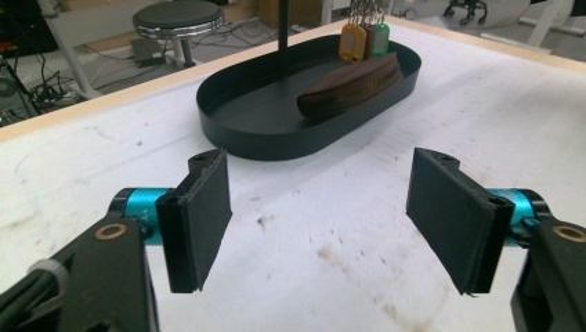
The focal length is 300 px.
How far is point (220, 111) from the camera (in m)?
0.330
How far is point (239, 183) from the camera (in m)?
0.248
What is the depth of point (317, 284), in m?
0.183
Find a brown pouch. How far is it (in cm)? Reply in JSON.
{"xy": [361, 79], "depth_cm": 28.6}
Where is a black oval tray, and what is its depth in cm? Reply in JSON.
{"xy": [259, 134], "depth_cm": 25.0}
